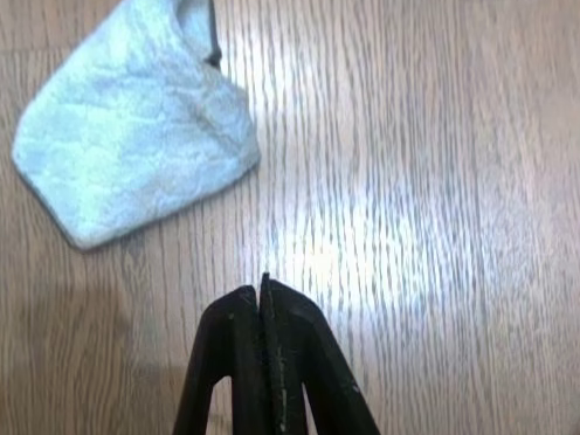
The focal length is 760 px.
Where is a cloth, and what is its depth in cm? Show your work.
Location: (132, 139)
Edge pixels: (14, 162), (218, 68)
Apparent span = √((218 - 14)² + (162 - 68)²) = 225 px
Physical span ≈ 16.4 cm
Depth = focal length · physical span / apparent span = 760 · 16.4 / 225 = 55.4 cm
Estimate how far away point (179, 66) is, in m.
0.499
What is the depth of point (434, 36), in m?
0.557
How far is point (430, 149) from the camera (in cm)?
56.2
